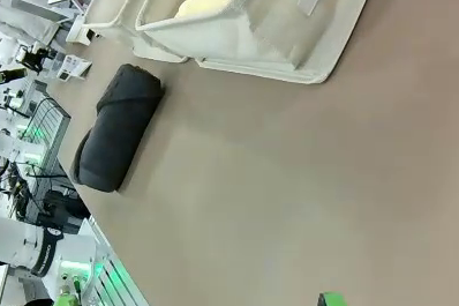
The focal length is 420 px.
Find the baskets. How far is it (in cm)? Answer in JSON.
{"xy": [290, 17], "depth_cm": 34.8}
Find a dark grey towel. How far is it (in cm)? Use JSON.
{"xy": [118, 128], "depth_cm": 64.8}
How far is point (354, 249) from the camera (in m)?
0.312
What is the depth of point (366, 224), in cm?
31.0
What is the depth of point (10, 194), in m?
2.350
